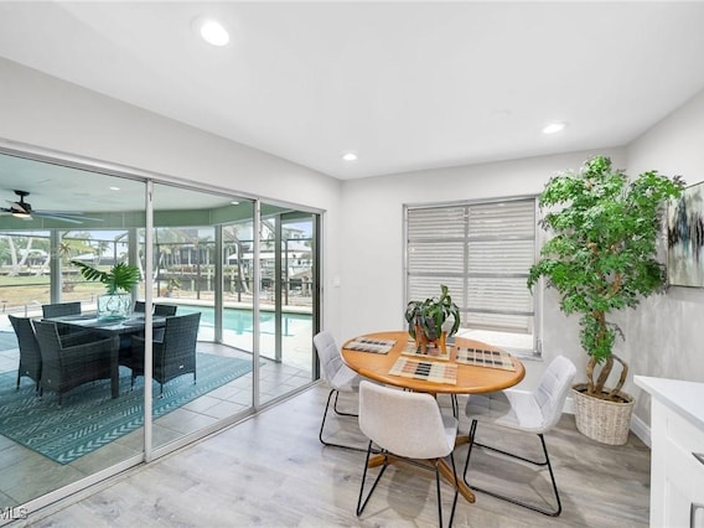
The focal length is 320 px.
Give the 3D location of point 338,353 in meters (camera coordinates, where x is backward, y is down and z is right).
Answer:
(-3.16, 0.88, -0.14)

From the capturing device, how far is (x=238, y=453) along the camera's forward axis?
248 cm

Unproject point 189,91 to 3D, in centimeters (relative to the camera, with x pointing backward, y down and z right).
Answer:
(-202, -111, -105)

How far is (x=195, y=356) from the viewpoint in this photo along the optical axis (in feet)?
9.60

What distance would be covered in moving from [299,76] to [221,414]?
2.88m

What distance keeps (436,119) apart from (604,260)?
1689mm

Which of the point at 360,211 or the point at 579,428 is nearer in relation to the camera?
the point at 579,428

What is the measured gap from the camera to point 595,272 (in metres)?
2.69

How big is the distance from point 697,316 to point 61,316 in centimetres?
422

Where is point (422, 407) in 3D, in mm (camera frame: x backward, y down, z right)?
(-1646, 725, 350)

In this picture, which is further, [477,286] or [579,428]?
[477,286]

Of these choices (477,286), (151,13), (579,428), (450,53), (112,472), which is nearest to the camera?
(151,13)

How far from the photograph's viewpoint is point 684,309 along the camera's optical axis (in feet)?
7.78

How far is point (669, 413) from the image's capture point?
129 centimetres

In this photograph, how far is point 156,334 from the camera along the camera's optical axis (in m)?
2.50

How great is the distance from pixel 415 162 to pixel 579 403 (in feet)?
9.16

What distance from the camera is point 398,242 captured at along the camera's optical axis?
408 cm

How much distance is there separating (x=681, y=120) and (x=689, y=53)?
811 millimetres

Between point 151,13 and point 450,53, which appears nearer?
point 151,13

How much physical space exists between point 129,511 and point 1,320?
4.50 feet

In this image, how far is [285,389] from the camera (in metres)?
3.66

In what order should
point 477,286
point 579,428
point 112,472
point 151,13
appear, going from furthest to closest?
1. point 477,286
2. point 579,428
3. point 112,472
4. point 151,13

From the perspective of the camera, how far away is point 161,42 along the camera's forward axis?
1.56 m
